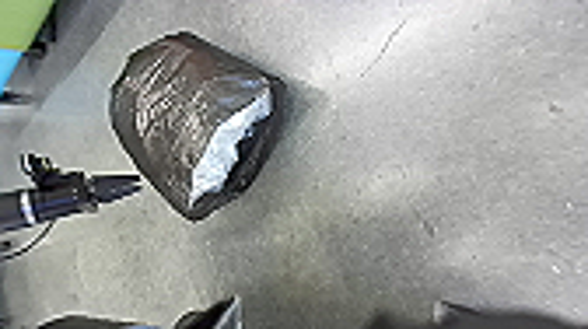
Input: Width across the bag, please. I need it in cm.
Output: 31.3
Input: camera to the bag distance pls
I need it in cm.
Output: 50.0
